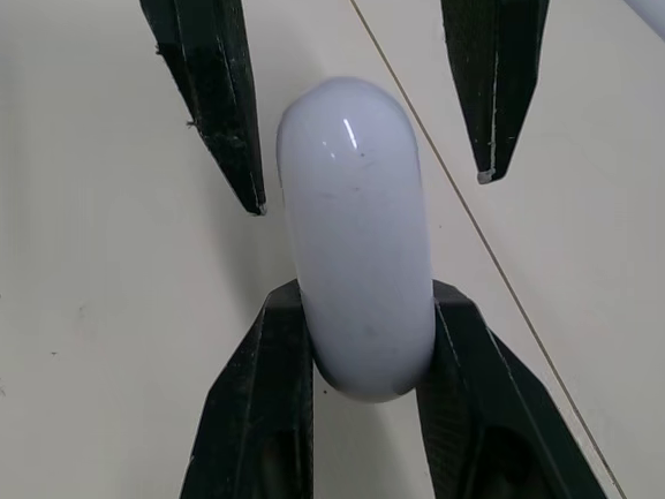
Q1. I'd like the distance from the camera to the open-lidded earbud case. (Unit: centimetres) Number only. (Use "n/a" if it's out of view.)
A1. n/a

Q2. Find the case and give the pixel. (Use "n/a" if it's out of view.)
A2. (355, 244)

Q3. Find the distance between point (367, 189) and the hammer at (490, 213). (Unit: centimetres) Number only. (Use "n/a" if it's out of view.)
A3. n/a

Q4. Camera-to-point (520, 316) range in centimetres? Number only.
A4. 20.9

